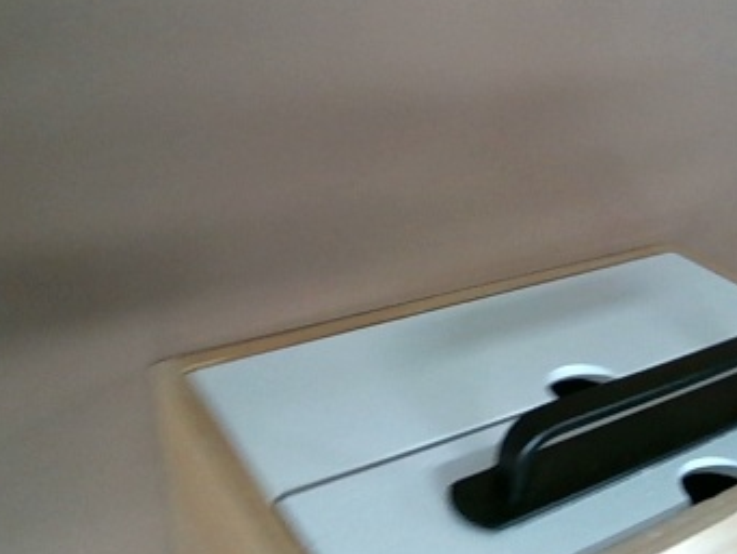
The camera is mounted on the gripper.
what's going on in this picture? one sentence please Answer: a wooden box or cabinet with pale grey-white panels on top and a black handle-like piece sits against a plain brownish-grey background.
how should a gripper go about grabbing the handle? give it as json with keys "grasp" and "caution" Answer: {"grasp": "close the fingers across the raised bar, with one finger on each side", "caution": "keep the fingertips from knocking into the surface underneath"}
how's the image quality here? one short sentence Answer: it's fairly soft and grainy, with dim, muted lighting.
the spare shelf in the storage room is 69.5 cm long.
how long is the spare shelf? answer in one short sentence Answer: the spare shelf is 69.5 cm long.
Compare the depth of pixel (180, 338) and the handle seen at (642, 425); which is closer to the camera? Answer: handle seen at (642, 425)
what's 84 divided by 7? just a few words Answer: it's 12
